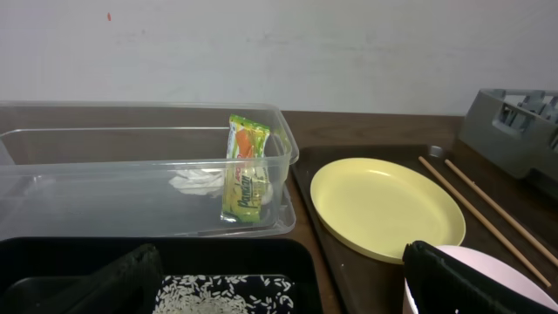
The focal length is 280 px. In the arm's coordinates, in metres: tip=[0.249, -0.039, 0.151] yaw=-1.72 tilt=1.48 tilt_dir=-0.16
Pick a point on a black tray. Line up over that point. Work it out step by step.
Black tray: pixel (44, 262)
Where the gripper would land: below the picture
Error right in the picture ≈ -0.188 m
Error up in the picture ≈ 0.094 m
Picture right, in the arm's axes = (cos(yaw), sin(yaw)) = (cos(-1.72), sin(-1.72)) = (-0.149, -0.989)
Picture up, in the arm's axes = (-sin(yaw), cos(yaw)) = (0.989, -0.149)
Move = error right × picture right + error up × picture up = -0.188 × (-0.149, -0.989) + 0.094 × (0.989, -0.149) = (0.121, 0.172) m
Target = tip + move = (0.249, -0.039) + (0.121, 0.172) = (0.370, 0.133) m
Length of the move = √(0.121² + 0.172²) = 0.210 m
Already lined up (within 0.02 m)? 0.210 ≥ 0.02, so no
